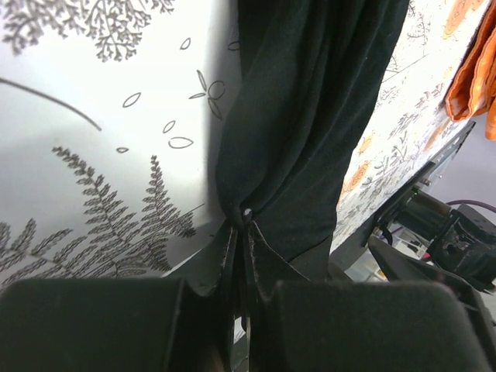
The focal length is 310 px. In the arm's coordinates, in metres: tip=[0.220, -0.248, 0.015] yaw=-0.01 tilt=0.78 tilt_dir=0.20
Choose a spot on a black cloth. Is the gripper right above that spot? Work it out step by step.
Black cloth: at (315, 57)
Spot straight below the gripper: (233, 220)
Error right in the image ~ 0.037 m
Error up in the image ~ 0.072 m
Image right, in the arm's axes = (cos(yaw), sin(yaw)) = (cos(-0.01), sin(-0.01)) = (1.000, -0.010)
Image up, in the arm's axes = (-sin(yaw), cos(yaw)) = (0.010, 1.000)
Move = error right * image right + error up * image up = 0.037 * (1.000, -0.010) + 0.072 * (0.010, 1.000) = (0.038, 0.072) m
New position = tip + move = (0.220, -0.248) + (0.038, 0.072) = (0.258, -0.176) m
Distance to move = sqrt(0.038**2 + 0.072**2) = 0.081 m
Lined up (within 0.02 m)? 0.081 >= 0.02, so no
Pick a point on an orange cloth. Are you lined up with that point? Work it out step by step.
Orange cloth: at (470, 94)
Spot straight below the gripper: (233, 220)
Error right in the image ~ 0.305 m
Error up in the image ~ -0.021 m (as if seen from straight overhead; perspective puts the point's pixel above the landing spot)
Image right, in the arm's axes = (cos(yaw), sin(yaw)) = (cos(-0.01), sin(-0.01)) = (1.000, -0.010)
Image up, in the arm's axes = (-sin(yaw), cos(yaw)) = (0.010, 1.000)
Move = error right * image right + error up * image up = 0.305 * (1.000, -0.010) + (-0.021) * (0.010, 1.000) = (0.305, -0.024) m
New position = tip + move = (0.220, -0.248) + (0.305, -0.024) = (0.525, -0.272) m
Distance to move = sqrt(0.305**2 + (-0.024)**2) = 0.306 m
Lined up (within 0.02 m)? 0.306 >= 0.02, so no
